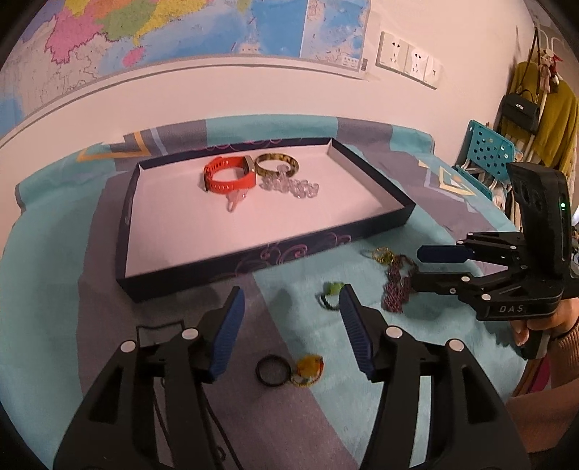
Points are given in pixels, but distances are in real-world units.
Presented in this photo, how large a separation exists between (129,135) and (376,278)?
400 millimetres

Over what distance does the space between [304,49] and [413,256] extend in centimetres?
37.3

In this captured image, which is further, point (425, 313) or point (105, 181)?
point (105, 181)

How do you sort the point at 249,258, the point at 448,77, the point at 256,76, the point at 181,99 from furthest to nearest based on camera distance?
1. the point at 448,77
2. the point at 256,76
3. the point at 181,99
4. the point at 249,258

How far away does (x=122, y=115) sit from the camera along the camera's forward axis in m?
0.242

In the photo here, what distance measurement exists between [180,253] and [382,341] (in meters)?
0.170

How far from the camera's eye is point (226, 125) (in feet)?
1.070

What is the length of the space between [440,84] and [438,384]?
2.380ft

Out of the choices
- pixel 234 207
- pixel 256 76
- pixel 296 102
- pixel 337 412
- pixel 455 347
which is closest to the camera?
pixel 455 347

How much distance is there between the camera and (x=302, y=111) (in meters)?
0.380

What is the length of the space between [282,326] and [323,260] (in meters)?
0.073

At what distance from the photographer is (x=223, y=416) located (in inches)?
3.78

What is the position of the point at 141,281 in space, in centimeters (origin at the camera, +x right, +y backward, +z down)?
(-10.4, -12.7, 3.4)

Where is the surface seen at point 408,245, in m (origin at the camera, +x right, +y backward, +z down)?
(0.131, -0.224, 0.013)

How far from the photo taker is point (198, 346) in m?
0.070

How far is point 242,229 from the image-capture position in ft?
0.683

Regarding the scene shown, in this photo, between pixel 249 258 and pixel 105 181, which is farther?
pixel 105 181

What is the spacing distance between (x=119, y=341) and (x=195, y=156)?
0.774 ft

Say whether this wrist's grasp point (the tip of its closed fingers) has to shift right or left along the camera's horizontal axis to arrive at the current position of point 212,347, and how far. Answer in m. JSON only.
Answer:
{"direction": "left", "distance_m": 0.028}

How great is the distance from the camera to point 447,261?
185mm

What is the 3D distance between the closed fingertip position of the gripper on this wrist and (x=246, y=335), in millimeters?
47

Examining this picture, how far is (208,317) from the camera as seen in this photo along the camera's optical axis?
0.285 ft

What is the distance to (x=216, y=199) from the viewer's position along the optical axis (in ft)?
0.772

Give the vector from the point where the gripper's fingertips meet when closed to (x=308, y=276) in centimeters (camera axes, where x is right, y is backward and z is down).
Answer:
(1.5, -5.1, 0.0)

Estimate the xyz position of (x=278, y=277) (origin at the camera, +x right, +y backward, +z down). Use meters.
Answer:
(-0.010, -0.178, 0.035)

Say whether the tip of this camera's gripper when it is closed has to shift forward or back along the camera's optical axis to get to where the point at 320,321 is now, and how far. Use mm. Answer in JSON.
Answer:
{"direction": "forward", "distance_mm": 24}
